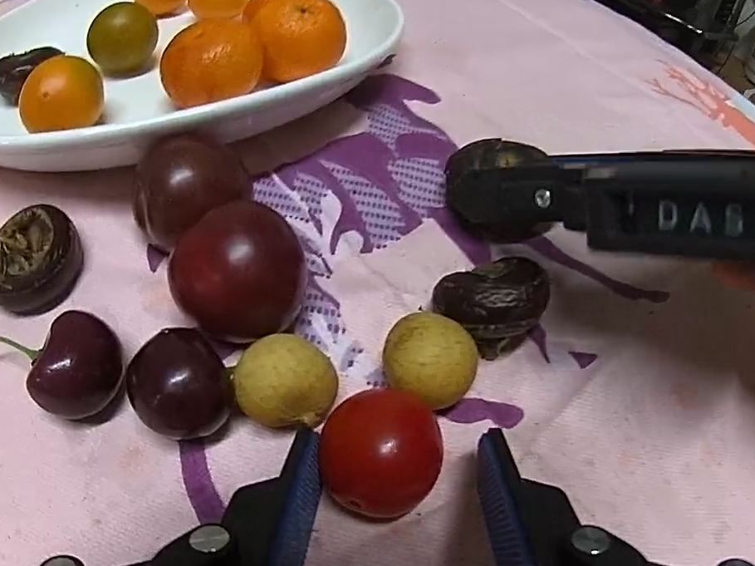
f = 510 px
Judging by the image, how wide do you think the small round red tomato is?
about 0.028 meters
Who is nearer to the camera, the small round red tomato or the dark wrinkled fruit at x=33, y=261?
the small round red tomato
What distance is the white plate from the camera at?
about 0.141 meters
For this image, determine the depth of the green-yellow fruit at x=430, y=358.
about 0.127 meters
